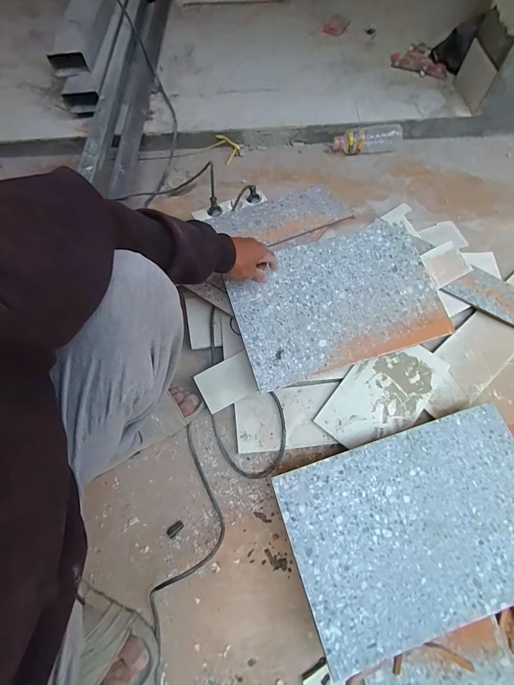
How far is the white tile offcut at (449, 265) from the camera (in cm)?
65.6
